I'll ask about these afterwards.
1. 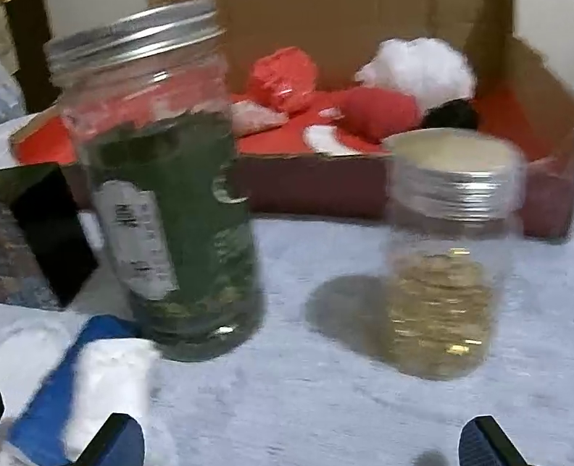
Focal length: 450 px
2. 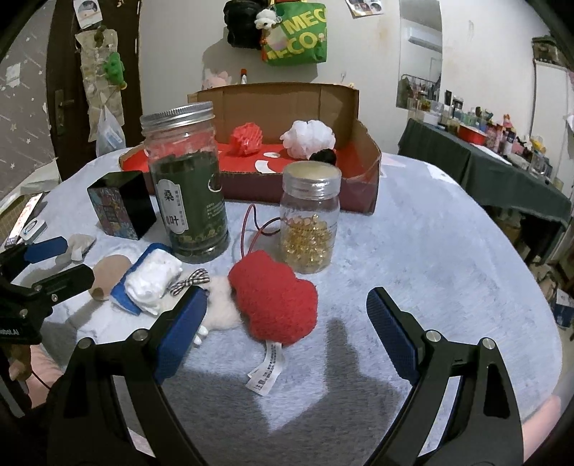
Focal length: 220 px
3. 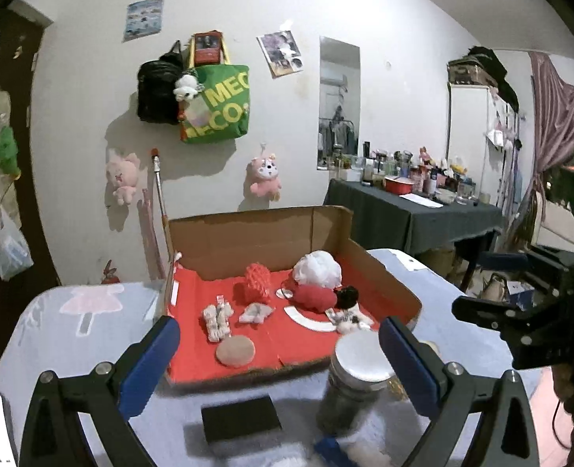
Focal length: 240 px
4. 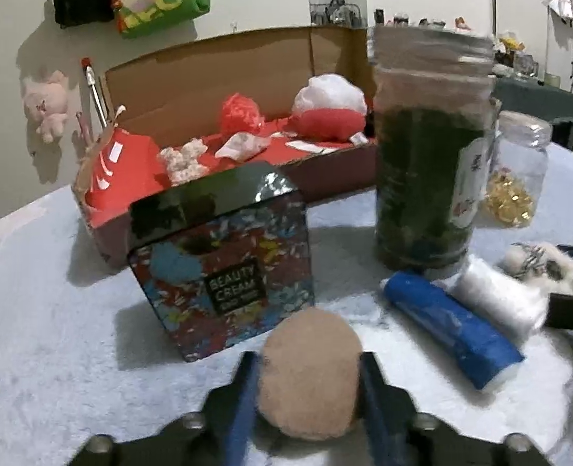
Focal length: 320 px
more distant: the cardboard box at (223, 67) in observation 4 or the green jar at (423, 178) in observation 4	the cardboard box
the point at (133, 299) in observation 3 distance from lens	38cm
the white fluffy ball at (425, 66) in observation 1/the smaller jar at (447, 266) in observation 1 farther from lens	the white fluffy ball
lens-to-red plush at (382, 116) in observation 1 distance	31cm
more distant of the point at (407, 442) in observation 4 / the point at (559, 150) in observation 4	the point at (559, 150) in observation 4
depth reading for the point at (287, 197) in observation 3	142cm
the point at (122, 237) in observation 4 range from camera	19cm
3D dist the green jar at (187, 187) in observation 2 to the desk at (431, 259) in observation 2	22cm
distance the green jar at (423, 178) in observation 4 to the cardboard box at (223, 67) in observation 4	35cm
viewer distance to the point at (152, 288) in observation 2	13cm
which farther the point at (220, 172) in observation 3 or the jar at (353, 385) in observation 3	the point at (220, 172) in observation 3
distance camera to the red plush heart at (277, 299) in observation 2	12cm
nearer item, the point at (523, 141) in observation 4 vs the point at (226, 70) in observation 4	the point at (523, 141) in observation 4
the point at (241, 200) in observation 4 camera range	12cm
